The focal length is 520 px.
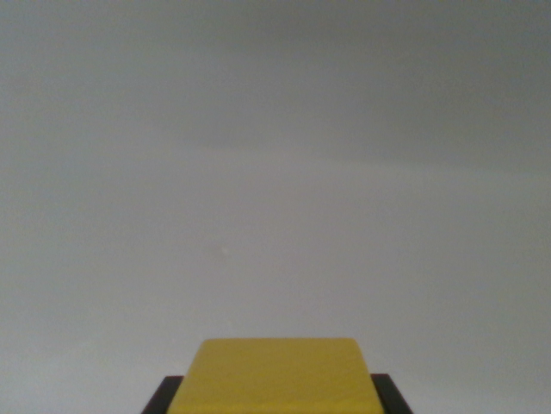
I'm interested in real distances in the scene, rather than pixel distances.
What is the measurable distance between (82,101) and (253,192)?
124 millimetres

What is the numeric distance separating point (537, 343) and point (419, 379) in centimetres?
8.0

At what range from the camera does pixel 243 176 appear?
34.2 centimetres

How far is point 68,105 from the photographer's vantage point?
341mm

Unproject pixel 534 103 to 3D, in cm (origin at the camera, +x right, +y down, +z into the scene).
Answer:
(16.1, -6.9, 33.5)

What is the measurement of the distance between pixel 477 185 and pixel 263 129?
0.142 m

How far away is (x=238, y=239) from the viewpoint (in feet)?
1.133

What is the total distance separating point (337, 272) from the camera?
0.346 metres

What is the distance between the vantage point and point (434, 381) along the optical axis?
34.9cm

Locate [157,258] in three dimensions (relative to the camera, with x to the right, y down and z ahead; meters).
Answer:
(-0.080, 0.030, 0.347)

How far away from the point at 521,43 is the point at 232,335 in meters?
0.262

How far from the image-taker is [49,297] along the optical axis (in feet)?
1.150

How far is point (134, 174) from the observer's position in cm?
34.4

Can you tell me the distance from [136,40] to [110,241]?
131 millimetres

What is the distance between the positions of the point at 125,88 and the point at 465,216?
23.4 centimetres

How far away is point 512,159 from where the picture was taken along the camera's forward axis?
1.109 feet

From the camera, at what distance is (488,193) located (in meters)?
0.340

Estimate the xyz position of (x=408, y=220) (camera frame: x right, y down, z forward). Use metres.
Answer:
(0.084, 0.005, 0.342)
